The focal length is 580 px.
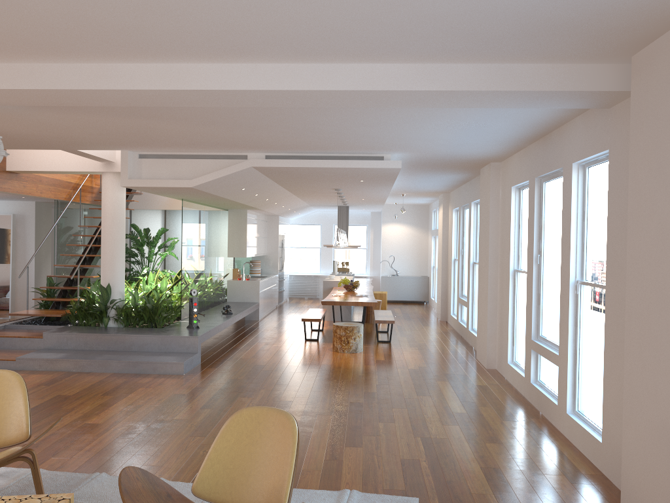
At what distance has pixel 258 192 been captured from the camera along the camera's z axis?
30.7 feet

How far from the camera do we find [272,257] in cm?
1440

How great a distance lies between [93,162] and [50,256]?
493 cm

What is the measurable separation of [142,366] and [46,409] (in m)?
1.56

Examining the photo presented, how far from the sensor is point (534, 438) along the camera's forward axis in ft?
16.1

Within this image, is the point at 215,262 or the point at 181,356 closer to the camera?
the point at 181,356

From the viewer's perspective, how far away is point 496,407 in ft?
19.1

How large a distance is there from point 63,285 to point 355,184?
4.93 m

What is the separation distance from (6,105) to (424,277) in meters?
12.6

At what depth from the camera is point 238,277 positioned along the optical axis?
12141mm

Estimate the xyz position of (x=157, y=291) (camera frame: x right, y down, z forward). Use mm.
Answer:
(-2834, 642, 9258)

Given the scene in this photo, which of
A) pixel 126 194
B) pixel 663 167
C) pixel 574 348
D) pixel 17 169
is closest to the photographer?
pixel 663 167

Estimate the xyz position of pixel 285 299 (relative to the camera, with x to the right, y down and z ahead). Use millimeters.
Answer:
(-1357, 1321, 15935)

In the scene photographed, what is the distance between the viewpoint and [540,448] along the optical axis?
4.66 metres

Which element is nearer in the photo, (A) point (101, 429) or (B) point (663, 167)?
(B) point (663, 167)

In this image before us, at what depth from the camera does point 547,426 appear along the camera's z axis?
17.2ft

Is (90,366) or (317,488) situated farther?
(90,366)

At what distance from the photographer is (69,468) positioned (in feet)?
13.5

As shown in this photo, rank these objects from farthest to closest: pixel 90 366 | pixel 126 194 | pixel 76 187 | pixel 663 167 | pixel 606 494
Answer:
1. pixel 126 194
2. pixel 76 187
3. pixel 90 366
4. pixel 606 494
5. pixel 663 167

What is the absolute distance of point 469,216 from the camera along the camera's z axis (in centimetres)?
981

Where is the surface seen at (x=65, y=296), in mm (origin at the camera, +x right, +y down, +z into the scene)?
(-4274, 712, 9212)

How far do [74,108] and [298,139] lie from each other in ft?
7.25

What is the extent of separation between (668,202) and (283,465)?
2438mm
